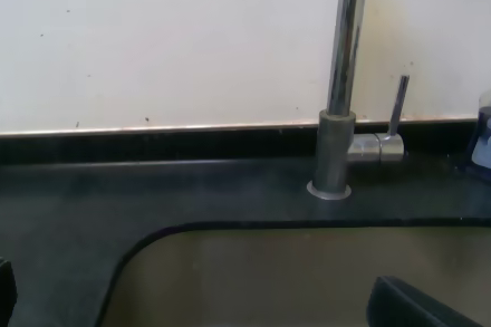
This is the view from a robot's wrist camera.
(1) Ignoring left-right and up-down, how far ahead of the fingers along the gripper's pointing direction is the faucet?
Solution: That'd be 27.9 centimetres.
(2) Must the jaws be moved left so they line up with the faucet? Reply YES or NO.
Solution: NO
